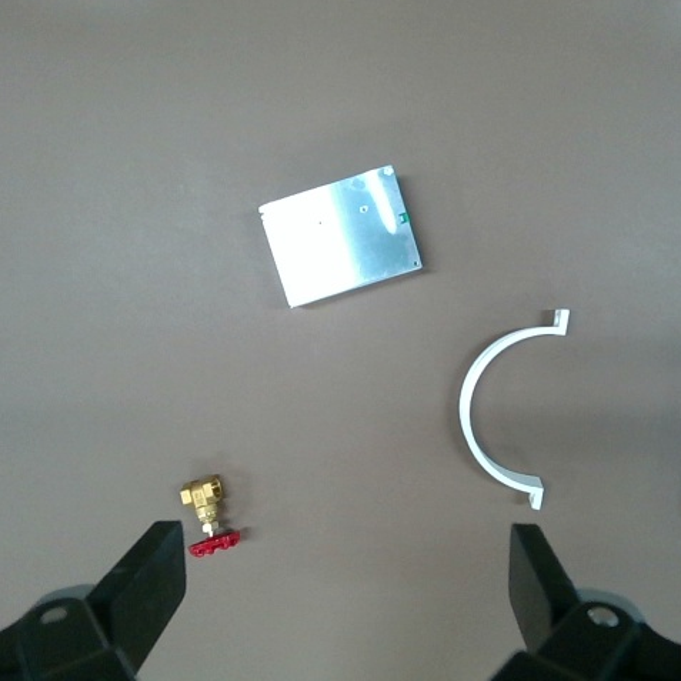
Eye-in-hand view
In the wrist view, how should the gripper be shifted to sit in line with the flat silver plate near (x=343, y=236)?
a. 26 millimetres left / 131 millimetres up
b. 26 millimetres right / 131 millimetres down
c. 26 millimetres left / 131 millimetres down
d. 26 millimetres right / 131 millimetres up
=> a
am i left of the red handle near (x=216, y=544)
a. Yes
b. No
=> b
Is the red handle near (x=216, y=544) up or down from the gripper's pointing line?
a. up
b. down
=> b
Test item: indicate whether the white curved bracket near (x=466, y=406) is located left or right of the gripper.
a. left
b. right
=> b
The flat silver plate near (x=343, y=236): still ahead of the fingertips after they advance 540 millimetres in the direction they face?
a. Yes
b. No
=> b
